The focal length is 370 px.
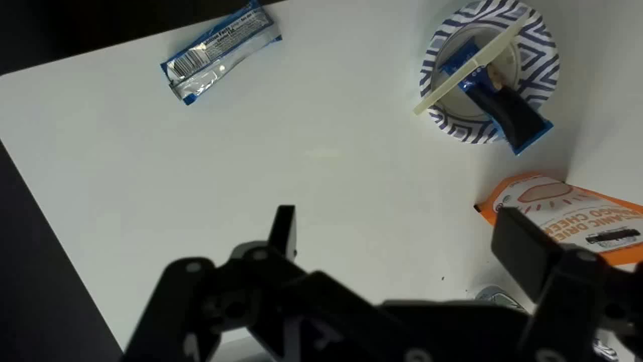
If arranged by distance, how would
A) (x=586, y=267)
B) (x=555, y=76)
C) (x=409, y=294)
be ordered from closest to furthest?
1. (x=586, y=267)
2. (x=555, y=76)
3. (x=409, y=294)

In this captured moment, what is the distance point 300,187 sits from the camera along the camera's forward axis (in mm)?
476

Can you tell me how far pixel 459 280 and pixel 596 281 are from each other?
476 millimetres

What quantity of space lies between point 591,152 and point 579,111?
2.41 inches

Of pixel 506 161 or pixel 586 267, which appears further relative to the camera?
pixel 506 161

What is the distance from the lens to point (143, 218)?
0.479 metres

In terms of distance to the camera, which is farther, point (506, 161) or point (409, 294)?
point (409, 294)

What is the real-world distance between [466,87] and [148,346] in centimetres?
41.4

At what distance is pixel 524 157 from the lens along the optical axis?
479 mm

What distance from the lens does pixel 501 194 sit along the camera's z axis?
0.478 m

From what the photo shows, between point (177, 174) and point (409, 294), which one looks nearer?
point (177, 174)

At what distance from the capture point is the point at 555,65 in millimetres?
401

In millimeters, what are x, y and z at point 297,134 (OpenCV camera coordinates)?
(-34, -58, 451)

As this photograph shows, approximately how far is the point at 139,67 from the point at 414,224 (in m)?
0.391

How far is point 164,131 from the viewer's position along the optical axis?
441 millimetres

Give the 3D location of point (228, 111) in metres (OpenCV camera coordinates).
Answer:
(-0.114, -0.084, 0.437)

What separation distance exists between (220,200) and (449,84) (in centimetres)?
31.0

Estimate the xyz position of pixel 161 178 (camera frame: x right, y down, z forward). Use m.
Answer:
(-0.205, -0.005, 0.461)

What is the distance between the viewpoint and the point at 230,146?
451 millimetres

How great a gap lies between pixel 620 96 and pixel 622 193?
0.137 metres

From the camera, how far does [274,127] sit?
0.446 metres

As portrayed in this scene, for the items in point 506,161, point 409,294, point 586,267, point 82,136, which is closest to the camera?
point 586,267

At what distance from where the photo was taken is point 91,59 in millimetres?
410
